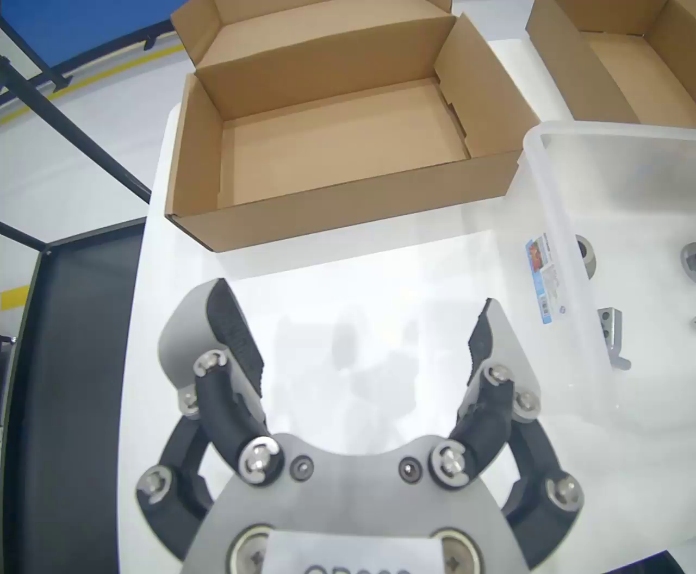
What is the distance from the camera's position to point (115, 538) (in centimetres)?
34.0

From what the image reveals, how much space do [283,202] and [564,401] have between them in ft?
0.813

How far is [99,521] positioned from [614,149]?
0.760 meters

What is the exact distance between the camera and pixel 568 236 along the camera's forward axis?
0.486 ft

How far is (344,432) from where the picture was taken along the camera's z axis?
208mm

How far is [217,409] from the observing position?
7.4 cm

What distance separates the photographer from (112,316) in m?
0.481

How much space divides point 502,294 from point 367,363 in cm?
13.4

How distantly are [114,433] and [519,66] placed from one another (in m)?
0.816

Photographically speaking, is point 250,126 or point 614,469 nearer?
point 614,469

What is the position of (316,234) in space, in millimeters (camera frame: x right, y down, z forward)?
(-29, -56, 264)

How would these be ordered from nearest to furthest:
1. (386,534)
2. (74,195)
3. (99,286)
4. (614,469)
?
1. (386,534)
2. (614,469)
3. (99,286)
4. (74,195)

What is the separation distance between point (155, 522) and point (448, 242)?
260mm

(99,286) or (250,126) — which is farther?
(99,286)

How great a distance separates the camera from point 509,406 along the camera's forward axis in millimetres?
75

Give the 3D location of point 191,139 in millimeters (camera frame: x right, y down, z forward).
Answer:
(-154, -149, 250)

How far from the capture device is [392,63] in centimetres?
30.6

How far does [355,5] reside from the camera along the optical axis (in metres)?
0.338

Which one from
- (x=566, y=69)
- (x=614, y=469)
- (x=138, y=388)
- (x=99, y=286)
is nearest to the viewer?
(x=614, y=469)

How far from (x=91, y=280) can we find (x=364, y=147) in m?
0.613

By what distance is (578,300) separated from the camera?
0.453ft

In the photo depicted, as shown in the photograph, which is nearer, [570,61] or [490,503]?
[490,503]

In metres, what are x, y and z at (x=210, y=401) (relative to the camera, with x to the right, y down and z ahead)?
(-0.040, 0.033, 0.075)
